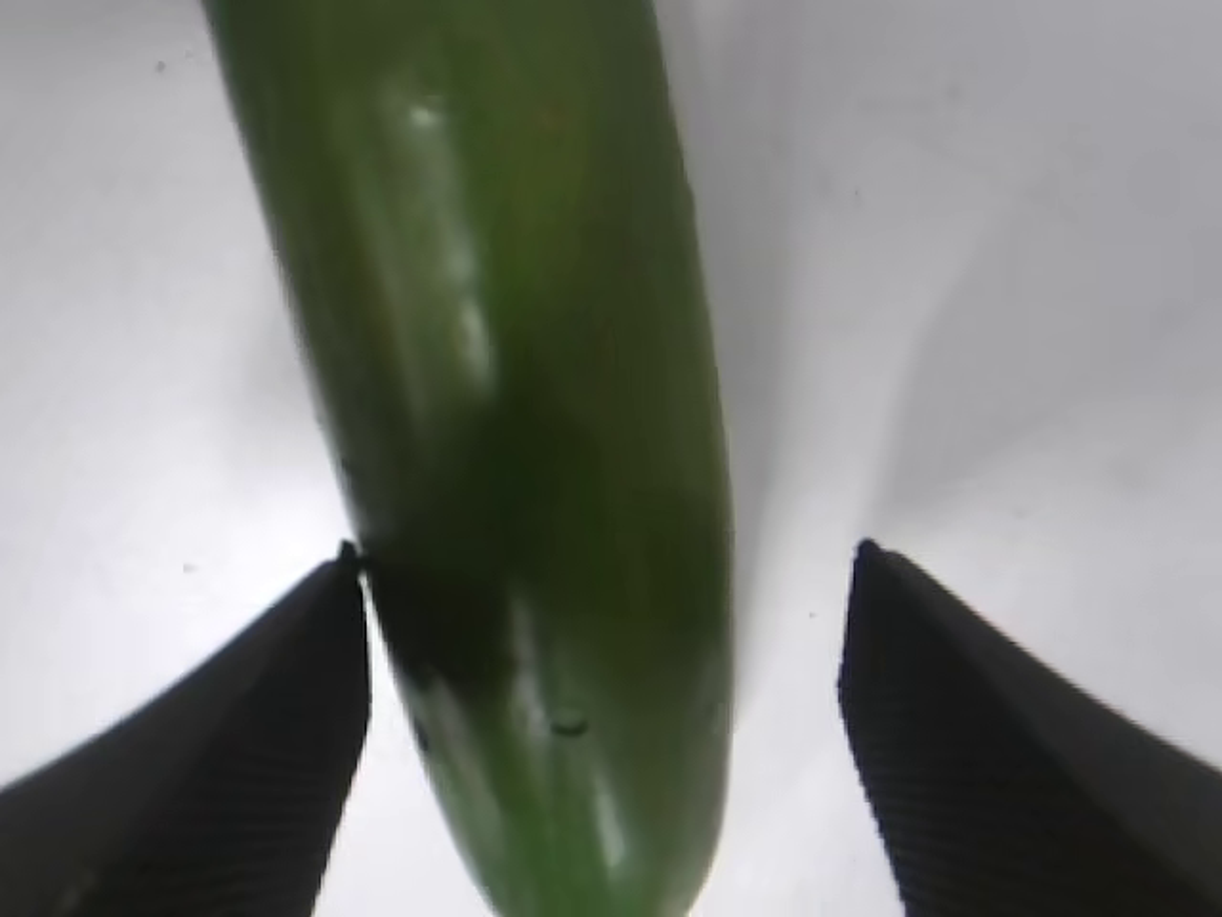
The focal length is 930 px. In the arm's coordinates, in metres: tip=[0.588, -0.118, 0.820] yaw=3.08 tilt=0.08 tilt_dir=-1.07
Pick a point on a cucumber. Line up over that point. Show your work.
Cucumber: at (516, 383)
Going straight down, the gripper lands at: (606, 619)
Error right in the picture ~ -0.009 m
Error up in the picture ~ 0.036 m
Picture right, in the arm's axes = (cos(yaw), sin(yaw)) = (cos(3.08), sin(3.08)) = (-0.998, 0.062)
Picture up, in the arm's axes = (-sin(yaw), cos(yaw)) = (-0.062, -0.998)
Move = error right * picture right + error up * picture up = -0.009 * (-0.998, 0.062) + 0.036 * (-0.062, -0.998) = (0.007, -0.036) m
Goal = tip + move = (0.588, -0.118) + (0.007, -0.036) = (0.595, -0.154) m
Distance to move = sqrt(0.007**2 + (-0.036)**2) = 0.037 m
Lined up already (within 0.02 m)? 0.037 >= 0.02, so no
